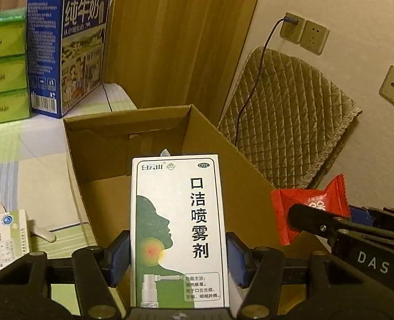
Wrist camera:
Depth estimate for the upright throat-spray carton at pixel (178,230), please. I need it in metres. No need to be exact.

It's 0.14 m away.

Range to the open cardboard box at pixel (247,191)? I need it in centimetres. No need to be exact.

It's roughly 36 cm from the lens.

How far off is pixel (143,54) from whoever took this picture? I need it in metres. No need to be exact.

I'd say 0.73 m.

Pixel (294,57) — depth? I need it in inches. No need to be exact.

29 in, roughly.

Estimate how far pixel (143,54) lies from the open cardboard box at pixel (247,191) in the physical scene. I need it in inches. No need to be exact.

Best guess: 22 in.

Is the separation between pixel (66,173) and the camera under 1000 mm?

yes

